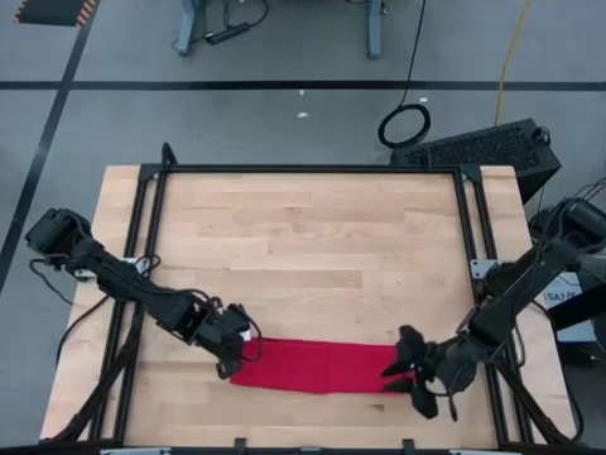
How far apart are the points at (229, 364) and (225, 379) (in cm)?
3.1
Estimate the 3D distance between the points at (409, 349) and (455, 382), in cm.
9.8
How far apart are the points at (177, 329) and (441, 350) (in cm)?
49.5
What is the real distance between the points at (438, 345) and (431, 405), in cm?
11.0
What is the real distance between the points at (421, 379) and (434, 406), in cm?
5.3
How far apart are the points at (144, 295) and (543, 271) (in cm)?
68.6
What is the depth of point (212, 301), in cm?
91.2
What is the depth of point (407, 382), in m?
0.780
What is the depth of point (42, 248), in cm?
67.4
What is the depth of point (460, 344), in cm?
72.7
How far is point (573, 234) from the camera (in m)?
0.712
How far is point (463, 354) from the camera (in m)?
0.685
